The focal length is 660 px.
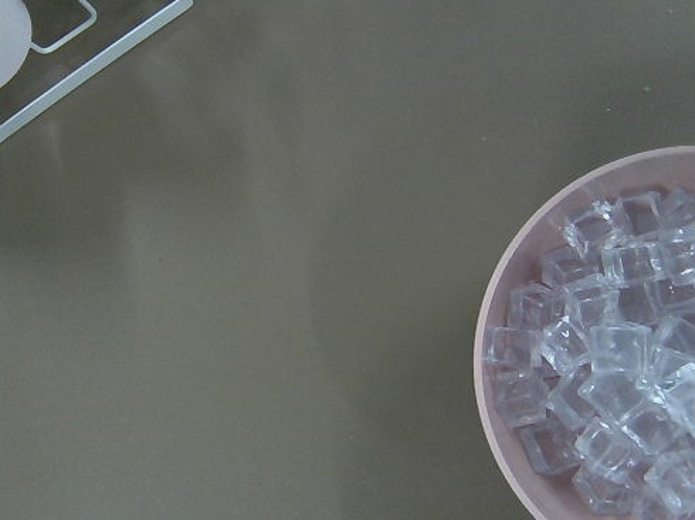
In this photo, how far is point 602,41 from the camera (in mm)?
410

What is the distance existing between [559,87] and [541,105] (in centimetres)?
1.6

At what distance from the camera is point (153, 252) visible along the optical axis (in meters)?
0.41

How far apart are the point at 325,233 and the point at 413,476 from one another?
0.16m

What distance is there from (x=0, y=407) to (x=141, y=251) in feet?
0.44

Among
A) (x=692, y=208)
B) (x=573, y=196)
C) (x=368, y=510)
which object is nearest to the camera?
(x=573, y=196)

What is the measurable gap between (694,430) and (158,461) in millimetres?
293

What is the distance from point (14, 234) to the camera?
41.6cm

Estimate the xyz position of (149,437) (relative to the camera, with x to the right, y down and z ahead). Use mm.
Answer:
(-123, 111, 402)

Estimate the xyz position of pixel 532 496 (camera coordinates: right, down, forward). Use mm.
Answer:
(85, 109, 308)

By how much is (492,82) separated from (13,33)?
0.27 m

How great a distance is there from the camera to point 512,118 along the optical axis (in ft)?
1.34

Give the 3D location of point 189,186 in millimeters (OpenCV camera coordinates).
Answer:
(-100, -47, 414)

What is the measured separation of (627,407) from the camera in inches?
12.97

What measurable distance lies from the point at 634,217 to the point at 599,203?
0.02 m

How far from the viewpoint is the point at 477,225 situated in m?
0.41

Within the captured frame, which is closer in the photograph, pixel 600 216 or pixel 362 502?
pixel 600 216

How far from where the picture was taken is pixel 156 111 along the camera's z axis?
1.374ft

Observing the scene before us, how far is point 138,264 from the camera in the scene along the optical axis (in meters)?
0.41

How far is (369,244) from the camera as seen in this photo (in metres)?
0.41

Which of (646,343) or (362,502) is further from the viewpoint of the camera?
(362,502)

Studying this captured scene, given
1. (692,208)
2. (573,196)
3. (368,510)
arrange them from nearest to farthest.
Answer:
(573,196), (692,208), (368,510)
